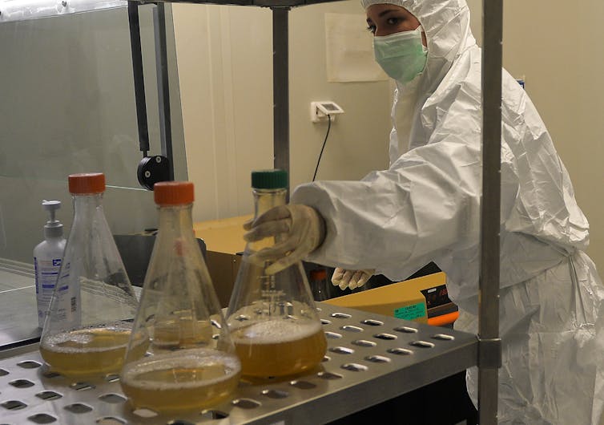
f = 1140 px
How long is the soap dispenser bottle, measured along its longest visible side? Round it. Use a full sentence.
Measured end to end, the soap dispenser bottle is approximately 0.2 m.

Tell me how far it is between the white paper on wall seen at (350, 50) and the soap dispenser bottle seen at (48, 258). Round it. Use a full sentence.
The soap dispenser bottle seen at (48, 258) lies at a distance from the white paper on wall seen at (350, 50) of about 2.4 m.

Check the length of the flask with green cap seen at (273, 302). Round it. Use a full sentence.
Physically, the flask with green cap seen at (273, 302) is about 0.3 m in length.

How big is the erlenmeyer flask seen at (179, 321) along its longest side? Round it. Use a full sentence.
At its longest, the erlenmeyer flask seen at (179, 321) measures roughly 0.3 m.

